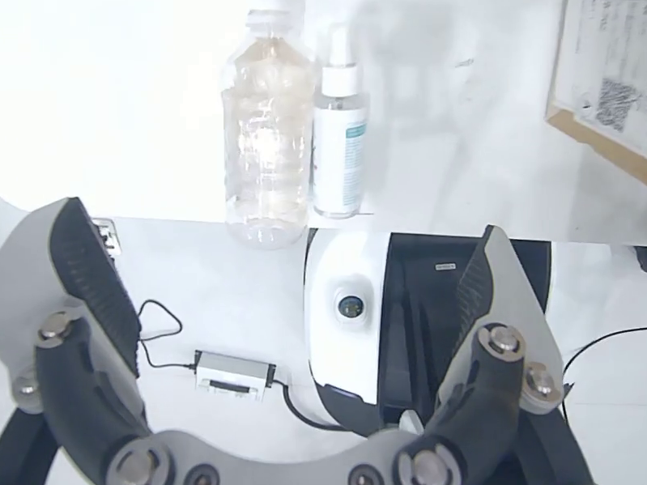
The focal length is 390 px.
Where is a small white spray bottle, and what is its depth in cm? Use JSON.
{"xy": [340, 108], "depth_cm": 27.1}
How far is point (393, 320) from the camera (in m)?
0.89
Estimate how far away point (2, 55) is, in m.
0.31
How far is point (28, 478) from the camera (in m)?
0.07
